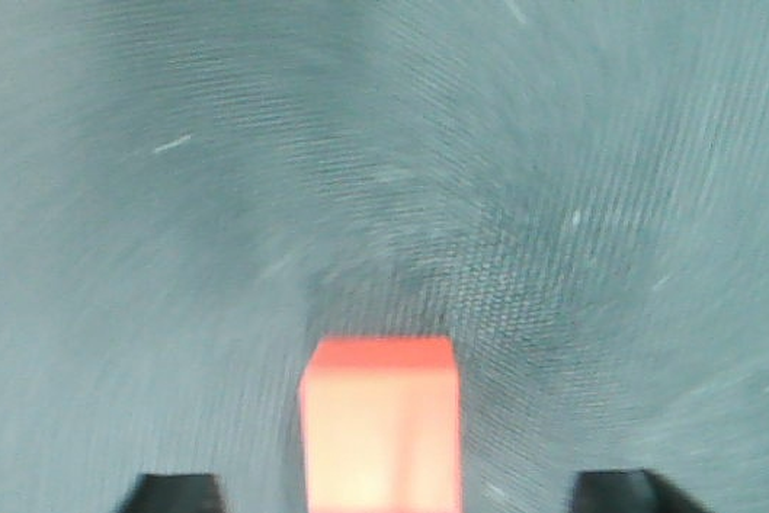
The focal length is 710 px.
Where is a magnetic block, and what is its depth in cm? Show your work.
Pixel: (380, 398)
Edge pixels: (302, 433), (457, 430)
Apparent size = sqrt((457 - 302)**2 + (433 - 430)**2) = 155 px
Actual size ~ 3.4 cm
Depth = focal length * actual size / apparent size = 710 * 3.4 / 155 = 15.6 cm
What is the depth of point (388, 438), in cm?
15.6
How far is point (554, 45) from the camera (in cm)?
16.6
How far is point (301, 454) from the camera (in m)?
0.193
